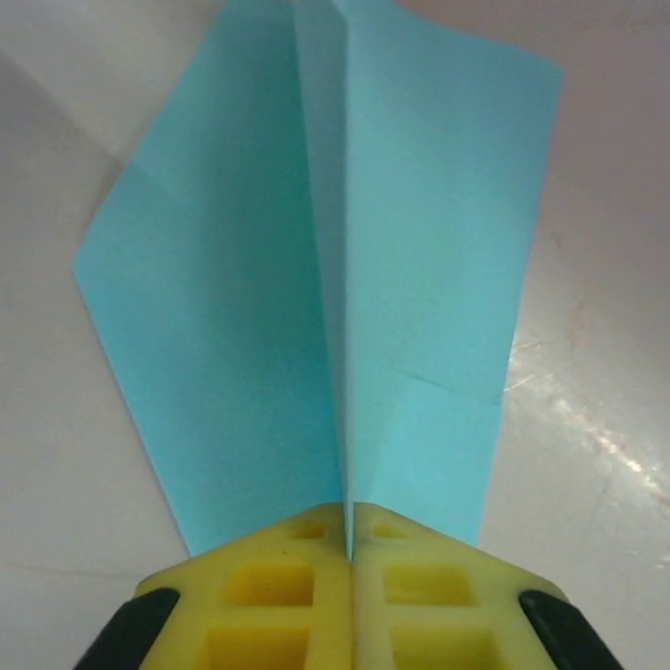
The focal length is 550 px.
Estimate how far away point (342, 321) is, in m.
0.122
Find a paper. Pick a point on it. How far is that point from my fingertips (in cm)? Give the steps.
Where the fingertips would meet: at (349, 531), depth: about 9.4 cm
Paper: at (299, 265), depth: about 12.6 cm
Forward = object depth - fingertip depth = 12.6 - 9.4 = 3.2 cm
Right of the fingertips: about -1.1 cm
Down from the fingertips: about -4.9 cm
Straight-line distance = sqrt(forward^2 + right^2 + down^2) = sqrt(3.2^2 + (-1.1)^2 + (-4.9)^2) = 6.0 cm
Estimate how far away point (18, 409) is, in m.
0.109
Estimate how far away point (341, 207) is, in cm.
13.4
